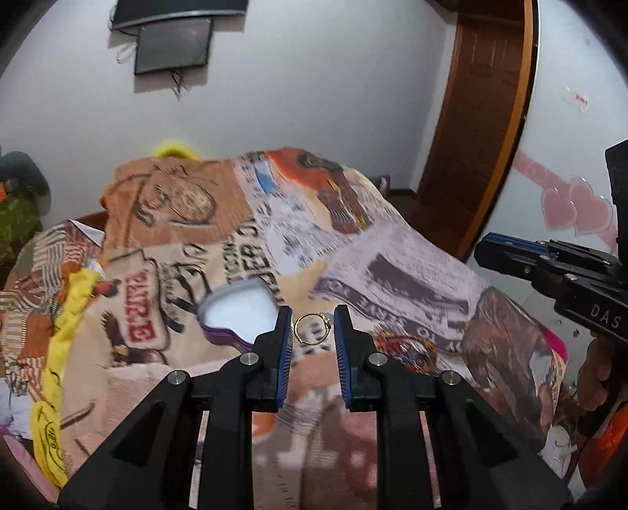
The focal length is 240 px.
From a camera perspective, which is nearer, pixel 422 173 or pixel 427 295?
pixel 427 295

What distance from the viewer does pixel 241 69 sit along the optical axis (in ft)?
3.21

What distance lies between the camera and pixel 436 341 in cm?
23.5

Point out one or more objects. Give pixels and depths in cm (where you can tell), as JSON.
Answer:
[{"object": "beaded multicolour bracelet", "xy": [408, 351]}, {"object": "printed blanket", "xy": [412, 255], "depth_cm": 40.4}, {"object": "yellow cloth", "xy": [75, 314]}, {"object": "thin gold ring", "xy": [313, 328]}, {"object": "heart-shaped purple jewelry box", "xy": [240, 314], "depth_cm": 26.7}]

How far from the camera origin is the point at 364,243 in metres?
0.41

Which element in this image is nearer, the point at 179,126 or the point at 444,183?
the point at 179,126

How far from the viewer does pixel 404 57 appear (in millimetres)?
1283

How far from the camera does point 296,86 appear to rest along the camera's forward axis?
1185 mm

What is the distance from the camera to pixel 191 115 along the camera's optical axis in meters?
1.02

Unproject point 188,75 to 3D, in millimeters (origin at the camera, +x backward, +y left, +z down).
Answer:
(-868, 653, -914)

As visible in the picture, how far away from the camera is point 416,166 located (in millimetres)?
2066

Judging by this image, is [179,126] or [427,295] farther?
[179,126]

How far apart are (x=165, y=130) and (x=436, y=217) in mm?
2191

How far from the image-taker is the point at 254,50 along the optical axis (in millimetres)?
933

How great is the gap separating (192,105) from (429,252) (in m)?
1.30

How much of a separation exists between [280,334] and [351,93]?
5.555 ft

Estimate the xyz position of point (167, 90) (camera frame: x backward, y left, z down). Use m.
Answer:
(-0.861, 0.760, -0.836)

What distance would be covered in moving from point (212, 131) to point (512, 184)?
1.62m
